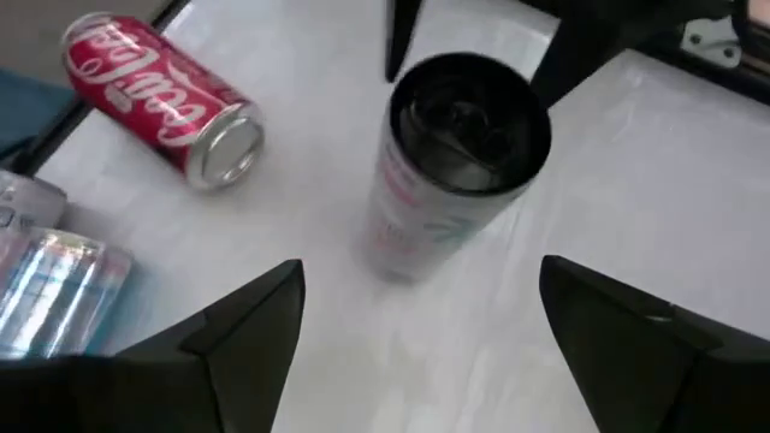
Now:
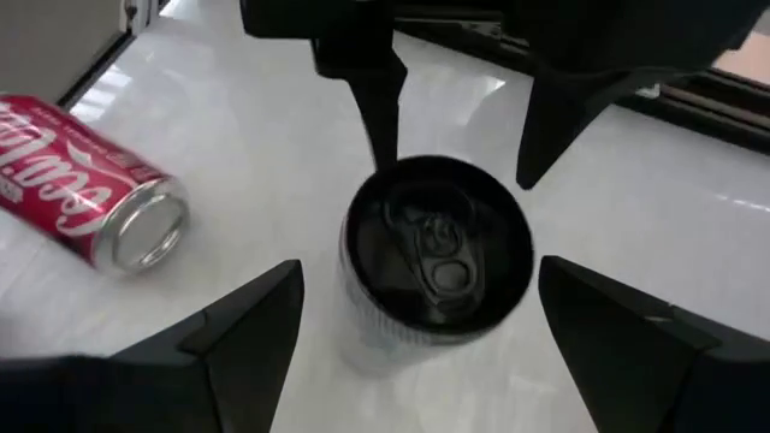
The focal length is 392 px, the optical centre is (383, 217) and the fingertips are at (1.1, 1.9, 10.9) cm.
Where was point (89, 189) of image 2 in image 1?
[186, 106]
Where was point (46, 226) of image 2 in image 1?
[148, 137]
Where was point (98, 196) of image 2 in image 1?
[193, 113]
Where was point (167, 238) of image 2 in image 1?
[245, 159]
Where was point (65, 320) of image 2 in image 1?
[156, 224]
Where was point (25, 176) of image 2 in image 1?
[134, 89]
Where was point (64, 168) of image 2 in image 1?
[166, 85]
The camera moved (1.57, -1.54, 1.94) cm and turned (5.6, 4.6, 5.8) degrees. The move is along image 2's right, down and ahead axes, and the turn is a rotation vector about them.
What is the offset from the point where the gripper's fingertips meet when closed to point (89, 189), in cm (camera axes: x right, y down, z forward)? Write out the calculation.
Same point in image 1: (186, 106)
Lens distortion: small
With the camera's turn undone = (186, 106) rotated by (-5.6, -4.6, -5.8) degrees = (141, 165)
Parallax in x = 141 - 89 = 52 px
Pixels from centre = 141 - 383 = -242 px
Depth = (focal length * move right - pixels from centre * move ahead) / parallax = (392 * 1.57 - (-242) * 1.94) / 52 = (615.44 - (-469.48)) / 52 = 1084.92 / 52 = 20.9 cm
Right of the camera ≈ -15.9 cm
Down from the camera ≈ -1.5 cm
From the fingertips = (right, down, depth) - fingertips = (-15.9, -1.5, 20.9) - (1.1, 1.9, 10.9) = (-17.0, -3.4, 10.0) cm
Between the fingers? no
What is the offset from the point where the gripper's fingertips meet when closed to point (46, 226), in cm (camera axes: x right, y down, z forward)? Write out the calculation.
Same point in image 1: (148, 137)
Lens distortion: small
With the camera's turn undone = (148, 137) rotated by (-5.6, -4.6, -5.8) degrees = (101, 200)
Parallax in x = 101 - 46 = 55 px
Pixels from centre = 101 - 383 = -282 px
Depth = (focal length * move right - pixels from centre * move ahead) / parallax = (392 * 1.57 - (-282) * 1.94) / 55 = (615.44 - (-547.08)) / 55 = 1162.52 / 55 = 21.1 cm
Right of the camera ≈ -18.4 cm
Down from the camera ≈ 0.5 cm
From the fingertips = (right, down, depth) - fingertips = (-18.4, 0.5, 21.1) - (1.1, 1.9, 10.9) = (-19.5, -1.4, 10.2) cm
Between the fingers? no
